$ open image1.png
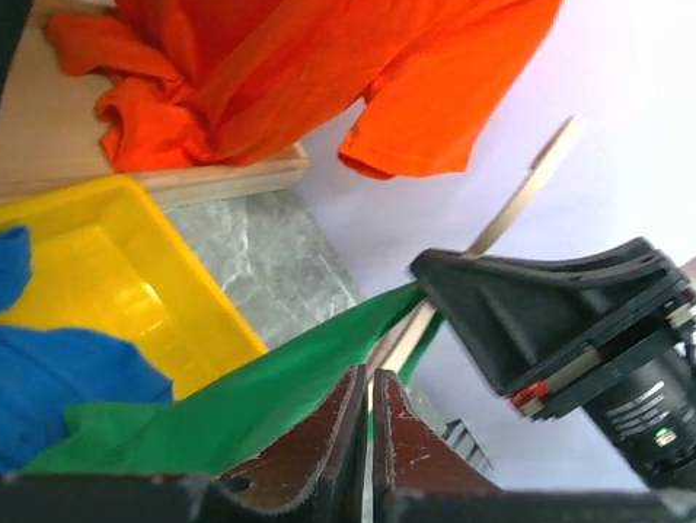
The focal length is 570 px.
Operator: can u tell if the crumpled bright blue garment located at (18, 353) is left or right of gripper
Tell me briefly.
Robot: That's left.
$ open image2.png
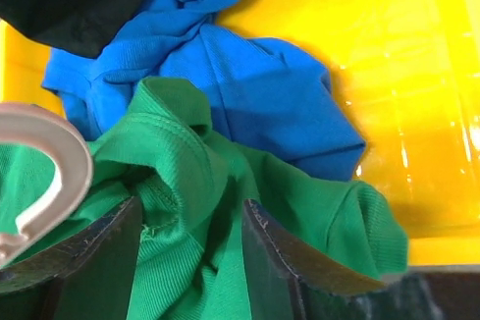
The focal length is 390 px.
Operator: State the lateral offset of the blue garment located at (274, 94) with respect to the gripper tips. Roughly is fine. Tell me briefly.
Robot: About 5 centimeters right.
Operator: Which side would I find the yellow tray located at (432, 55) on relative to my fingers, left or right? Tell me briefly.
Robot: Right, no doubt.
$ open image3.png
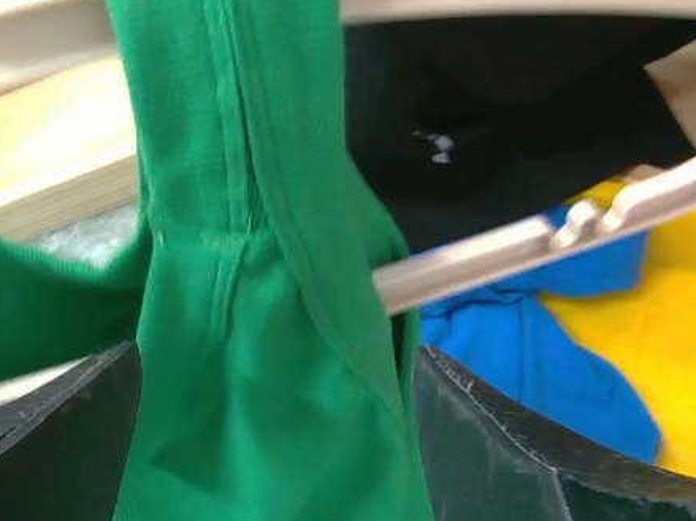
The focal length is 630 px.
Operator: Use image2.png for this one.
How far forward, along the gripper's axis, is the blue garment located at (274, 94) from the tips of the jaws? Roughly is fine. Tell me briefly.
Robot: 12 centimeters along the approach axis.
